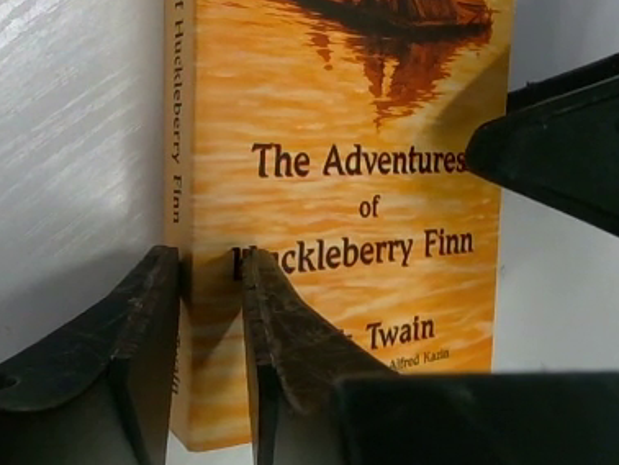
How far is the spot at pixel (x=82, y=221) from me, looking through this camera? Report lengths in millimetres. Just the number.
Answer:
140
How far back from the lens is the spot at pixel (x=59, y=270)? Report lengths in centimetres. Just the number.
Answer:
13.9
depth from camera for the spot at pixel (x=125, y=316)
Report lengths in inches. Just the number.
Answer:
3.8
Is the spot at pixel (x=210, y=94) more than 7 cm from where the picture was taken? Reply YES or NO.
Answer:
YES.
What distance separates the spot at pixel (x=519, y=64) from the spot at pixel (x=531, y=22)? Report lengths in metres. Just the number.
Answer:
0.017
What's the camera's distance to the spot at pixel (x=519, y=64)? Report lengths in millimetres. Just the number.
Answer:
232
